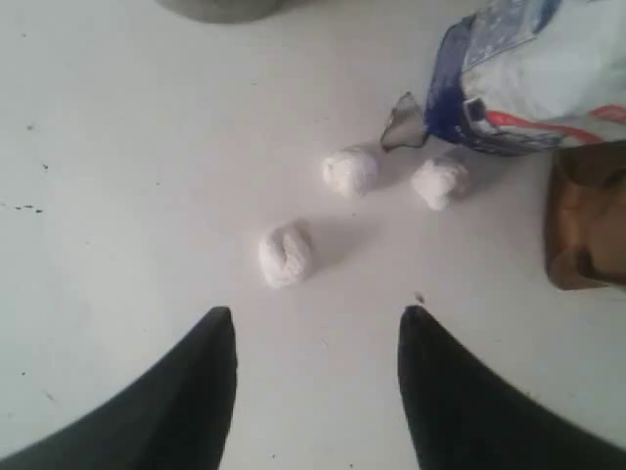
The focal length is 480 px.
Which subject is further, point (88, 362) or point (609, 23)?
point (88, 362)

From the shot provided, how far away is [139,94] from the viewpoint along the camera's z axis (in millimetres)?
182

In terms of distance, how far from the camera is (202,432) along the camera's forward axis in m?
0.102

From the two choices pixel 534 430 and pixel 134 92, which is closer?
pixel 534 430

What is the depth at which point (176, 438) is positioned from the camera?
0.086 meters

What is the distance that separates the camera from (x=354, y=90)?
0.191 meters

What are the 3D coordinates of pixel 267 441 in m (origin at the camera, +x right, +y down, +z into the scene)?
(-0.017, 0.088, 0.187)

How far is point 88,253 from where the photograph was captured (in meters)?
0.180

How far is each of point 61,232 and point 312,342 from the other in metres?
0.103

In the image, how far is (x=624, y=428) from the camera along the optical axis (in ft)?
0.665

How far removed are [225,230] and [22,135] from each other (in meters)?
0.080

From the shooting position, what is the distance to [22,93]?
0.177 m

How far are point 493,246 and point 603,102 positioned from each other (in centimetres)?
9.7

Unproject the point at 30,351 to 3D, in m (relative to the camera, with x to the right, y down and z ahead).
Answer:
(-0.102, 0.050, 0.177)

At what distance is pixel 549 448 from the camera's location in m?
0.063

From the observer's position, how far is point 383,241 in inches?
7.56

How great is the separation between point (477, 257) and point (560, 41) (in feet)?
0.341

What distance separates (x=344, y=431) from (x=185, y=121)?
0.442 ft

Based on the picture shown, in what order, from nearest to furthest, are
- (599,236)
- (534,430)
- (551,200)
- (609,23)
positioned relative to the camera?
(534,430) → (609,23) → (599,236) → (551,200)

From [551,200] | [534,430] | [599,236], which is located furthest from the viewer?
[551,200]

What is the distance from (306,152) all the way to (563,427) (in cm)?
13.7

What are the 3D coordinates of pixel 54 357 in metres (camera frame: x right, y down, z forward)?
(-0.094, 0.053, 0.178)

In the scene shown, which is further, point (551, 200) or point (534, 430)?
point (551, 200)
